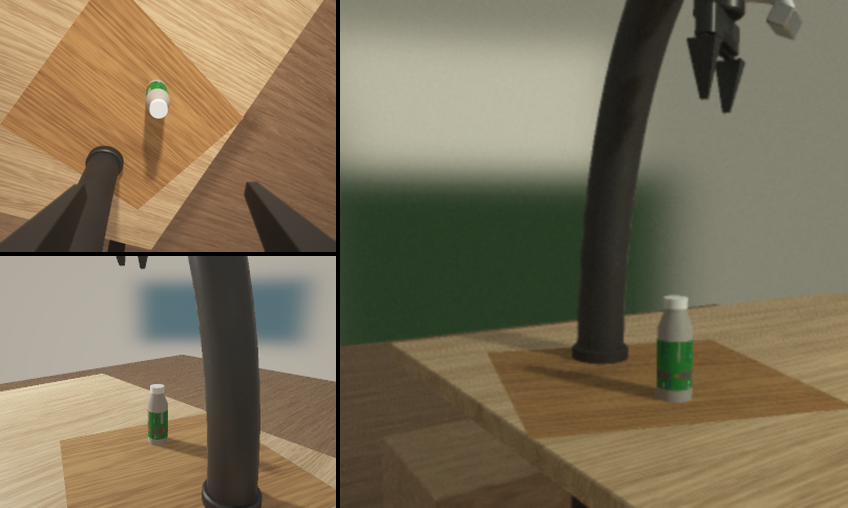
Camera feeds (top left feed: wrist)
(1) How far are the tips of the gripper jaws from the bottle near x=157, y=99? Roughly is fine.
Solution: 0.25 meters.
